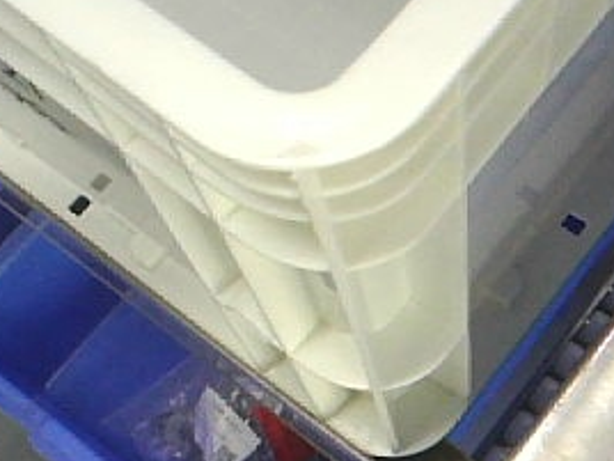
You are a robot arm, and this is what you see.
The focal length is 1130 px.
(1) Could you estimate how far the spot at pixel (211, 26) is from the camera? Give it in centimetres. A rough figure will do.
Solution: About 43 cm
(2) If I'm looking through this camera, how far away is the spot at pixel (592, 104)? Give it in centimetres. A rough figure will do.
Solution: About 40 cm
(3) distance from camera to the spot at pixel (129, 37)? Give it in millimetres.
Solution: About 189 mm
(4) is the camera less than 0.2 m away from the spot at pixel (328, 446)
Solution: No
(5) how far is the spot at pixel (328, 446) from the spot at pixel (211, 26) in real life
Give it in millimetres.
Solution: About 167 mm
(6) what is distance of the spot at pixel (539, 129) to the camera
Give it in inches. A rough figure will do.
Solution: About 16 in
